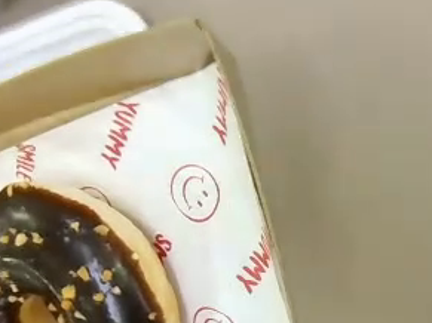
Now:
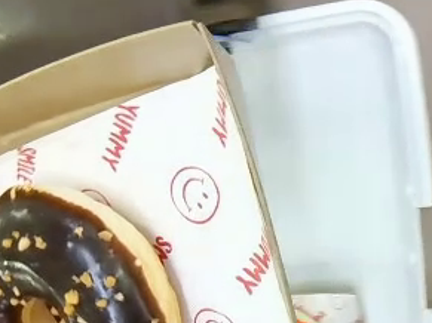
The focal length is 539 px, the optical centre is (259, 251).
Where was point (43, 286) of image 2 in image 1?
moved
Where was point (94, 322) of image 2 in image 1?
moved
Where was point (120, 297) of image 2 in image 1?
moved
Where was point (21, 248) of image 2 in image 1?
moved
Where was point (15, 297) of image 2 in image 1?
moved
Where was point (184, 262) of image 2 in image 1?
moved
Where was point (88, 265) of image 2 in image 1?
moved
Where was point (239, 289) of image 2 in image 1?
moved
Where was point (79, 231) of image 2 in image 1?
moved
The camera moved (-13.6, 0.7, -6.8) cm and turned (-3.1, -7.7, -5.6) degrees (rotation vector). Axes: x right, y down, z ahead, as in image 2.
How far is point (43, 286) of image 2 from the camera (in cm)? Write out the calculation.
Same point in image 1: it moved, so can't triangulate
Depth by eye: about 15.8 cm
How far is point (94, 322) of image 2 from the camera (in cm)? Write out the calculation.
Same point in image 1: it moved, so can't triangulate
Depth by eye: about 15.4 cm
